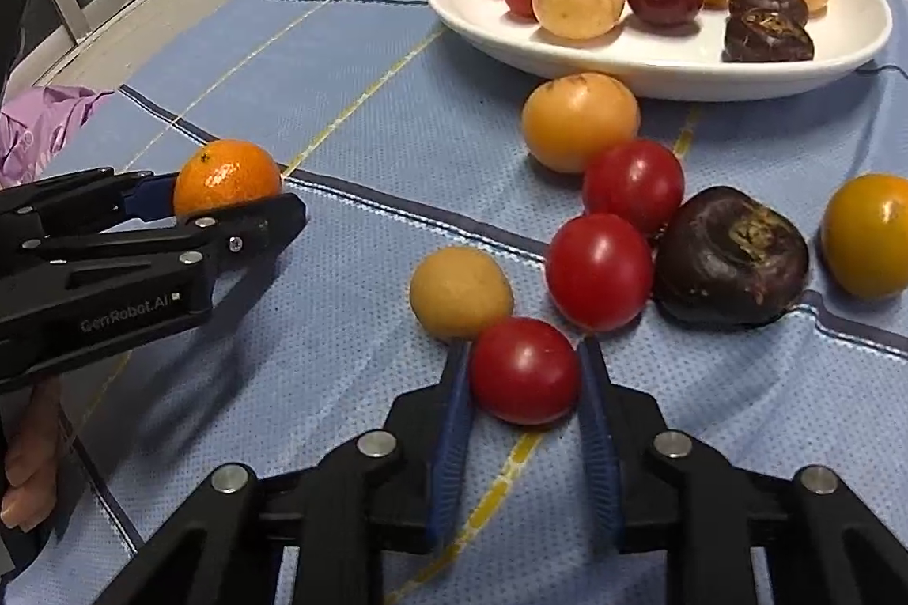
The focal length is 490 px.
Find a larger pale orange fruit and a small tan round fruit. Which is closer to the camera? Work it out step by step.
Larger pale orange fruit: pixel (580, 122), depth: about 15.2 cm
Small tan round fruit: pixel (461, 292), depth: about 12.6 cm
Comparison: 12.6 < 15.2
Answer: small tan round fruit
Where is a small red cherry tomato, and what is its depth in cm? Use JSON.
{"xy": [524, 371], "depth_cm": 10.8}
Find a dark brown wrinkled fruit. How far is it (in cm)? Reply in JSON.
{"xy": [732, 256], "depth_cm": 12.1}
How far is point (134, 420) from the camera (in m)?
0.131
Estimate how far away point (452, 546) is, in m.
0.102
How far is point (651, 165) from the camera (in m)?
0.140
